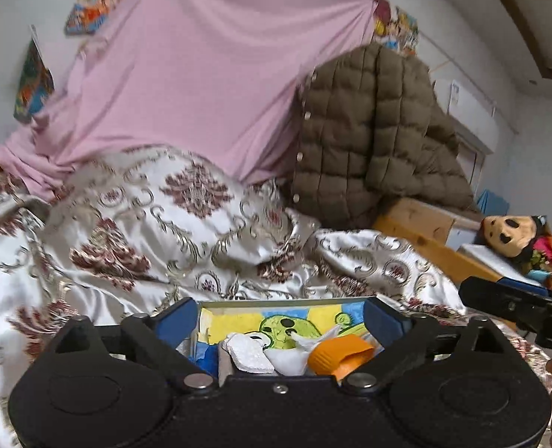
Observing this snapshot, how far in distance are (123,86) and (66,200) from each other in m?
0.48

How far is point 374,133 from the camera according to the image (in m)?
0.77

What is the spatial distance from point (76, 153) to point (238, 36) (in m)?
0.72

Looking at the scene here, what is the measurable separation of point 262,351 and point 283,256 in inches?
11.76

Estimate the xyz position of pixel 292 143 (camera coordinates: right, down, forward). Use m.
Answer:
(0.067, -0.339, 1.129)

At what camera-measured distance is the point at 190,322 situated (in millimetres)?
129

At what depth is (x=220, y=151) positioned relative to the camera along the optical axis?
1.00m

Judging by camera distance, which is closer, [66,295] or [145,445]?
[145,445]

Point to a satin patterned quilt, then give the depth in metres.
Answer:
(158, 219), 0.531 metres

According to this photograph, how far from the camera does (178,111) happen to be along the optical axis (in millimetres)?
886

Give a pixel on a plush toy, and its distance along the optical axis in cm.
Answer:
(512, 234), 53.5 cm

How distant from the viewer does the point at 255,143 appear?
3.420ft

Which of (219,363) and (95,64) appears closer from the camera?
(219,363)

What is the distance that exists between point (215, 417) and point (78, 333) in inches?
2.51

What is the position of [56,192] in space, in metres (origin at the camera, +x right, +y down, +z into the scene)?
(-0.606, -0.091, 0.586)

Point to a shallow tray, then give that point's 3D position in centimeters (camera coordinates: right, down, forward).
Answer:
[281, 303], at (1.1, 15.3, 51.9)

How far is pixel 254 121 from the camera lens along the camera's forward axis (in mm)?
1036

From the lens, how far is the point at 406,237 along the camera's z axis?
69.7 cm

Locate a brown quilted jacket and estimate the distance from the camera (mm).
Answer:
(374, 137), 769 mm

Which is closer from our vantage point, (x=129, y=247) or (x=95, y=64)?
(x=129, y=247)

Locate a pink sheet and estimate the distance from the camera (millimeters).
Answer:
(203, 81), 899 millimeters

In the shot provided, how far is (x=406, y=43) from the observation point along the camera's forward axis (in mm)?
1200
